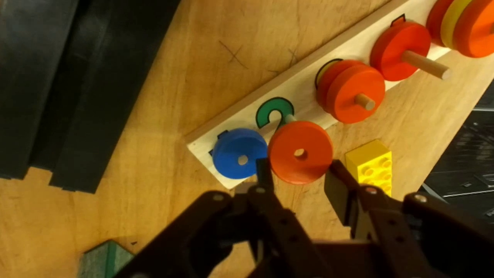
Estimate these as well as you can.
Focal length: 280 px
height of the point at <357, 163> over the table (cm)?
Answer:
1.6 centimeters.
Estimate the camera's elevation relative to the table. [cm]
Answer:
16.4 centimeters.
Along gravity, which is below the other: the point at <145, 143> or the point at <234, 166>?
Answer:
The point at <145, 143>.
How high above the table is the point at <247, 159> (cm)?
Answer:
2.2 centimeters.
